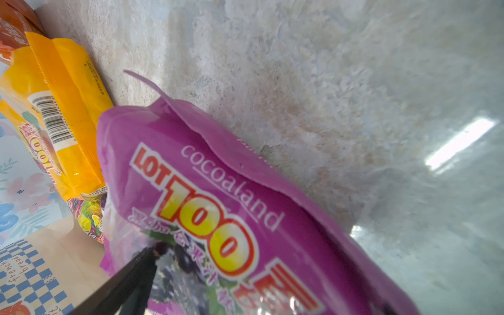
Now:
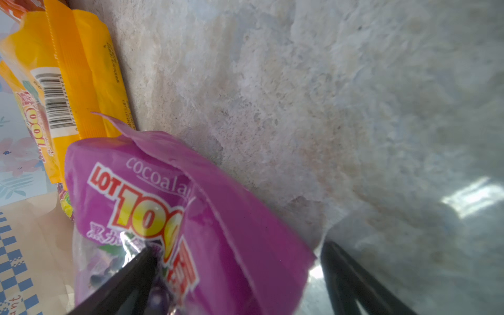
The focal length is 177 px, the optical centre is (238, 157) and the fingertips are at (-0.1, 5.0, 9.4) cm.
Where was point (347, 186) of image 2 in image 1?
[295, 124]
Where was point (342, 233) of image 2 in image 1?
[302, 165]
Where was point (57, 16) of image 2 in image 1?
[40, 47]
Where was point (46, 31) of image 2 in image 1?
[34, 61]
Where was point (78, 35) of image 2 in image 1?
[60, 59]
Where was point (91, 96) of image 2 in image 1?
[82, 109]
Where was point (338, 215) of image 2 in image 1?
[295, 151]
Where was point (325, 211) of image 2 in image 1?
[285, 151]
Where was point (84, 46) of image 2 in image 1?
[68, 68]
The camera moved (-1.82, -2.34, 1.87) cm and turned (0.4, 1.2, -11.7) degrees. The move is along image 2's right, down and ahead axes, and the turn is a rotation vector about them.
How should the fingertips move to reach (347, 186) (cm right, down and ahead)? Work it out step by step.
Same point in image 1: (295, 124)
Lens distortion: small
Without the rotation = (295, 124) rotated by (-0.4, -1.2, 11.7) degrees = (296, 137)
Shift in x = 296 - 347 = -51 px
Pixels from centre = 296 - 238 = 58 px
Depth = (focal length * move right - pixels from centre * move ahead) / shift = (177 * (-1.82) - 58 * 1.87) / (-51) = (-322.14 - 108.46) / (-51) = -430.6 / (-51) = 8.4 cm
Right of the camera = (x - centre x) * depth / focal length = (347 - 238) * 8.4 / 177 = 5.2 cm
Down from the camera = (y - centre y) * depth / focal length = (186 - 157) * 8.4 / 177 = 1.4 cm
From the fingertips = (right, down, depth) - fingertips = (5.2, 1.4, 8.4) - (-0.1, 5.0, 9.4) = (5.3, -3.6, -1.0) cm
Between the fingers? no
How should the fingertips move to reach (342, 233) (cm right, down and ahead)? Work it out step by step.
Same point in image 1: (302, 165)
Lens distortion: small
Without the rotation = (302, 165) rotated by (-0.4, -1.2, 11.7) degrees = (295, 179)
Shift in y = 179 - 233 = -54 px
Pixels from centre = 179 - 157 = 22 px
Depth = (focal length * move down - pixels from centre * move ahead) / shift = (177 * (-2.34) - 22 * 1.87) / (-54) = (-414.18 - 41.14) / (-54) = -455.32 / (-54) = 8.4 cm
Right of the camera ~ 5.0 cm
Down from the camera ~ 3.4 cm
From the fingertips = (right, down, depth) - fingertips = (5.0, 3.4, 8.4) - (-0.1, 5.0, 9.4) = (5.1, -1.6, -1.0) cm
Between the fingers? no
